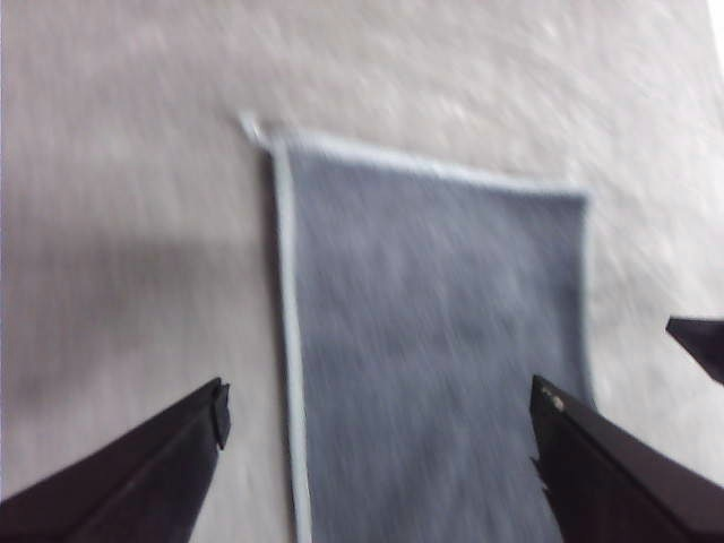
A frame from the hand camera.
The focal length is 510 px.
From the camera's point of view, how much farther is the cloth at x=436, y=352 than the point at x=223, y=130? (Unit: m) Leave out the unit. 0.058
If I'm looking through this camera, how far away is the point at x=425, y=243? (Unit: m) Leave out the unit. 0.260
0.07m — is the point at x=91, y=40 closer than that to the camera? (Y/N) N
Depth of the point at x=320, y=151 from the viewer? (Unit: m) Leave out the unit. 0.224
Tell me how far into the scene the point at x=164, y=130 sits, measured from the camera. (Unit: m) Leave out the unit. 0.178
